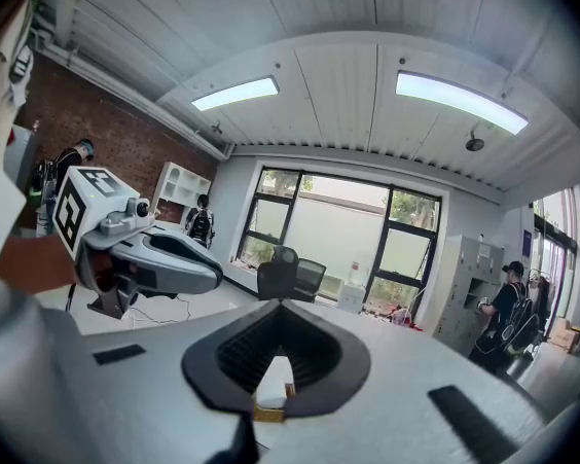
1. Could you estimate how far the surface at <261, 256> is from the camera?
127.1 inches or so.
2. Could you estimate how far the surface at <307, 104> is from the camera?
64.5 inches or so.
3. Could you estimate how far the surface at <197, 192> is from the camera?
115.5 inches or so.
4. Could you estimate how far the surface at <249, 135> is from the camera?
107.1 inches or so.
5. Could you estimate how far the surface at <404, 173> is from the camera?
83.4 inches or so.
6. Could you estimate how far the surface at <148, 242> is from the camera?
4.6 inches or so.
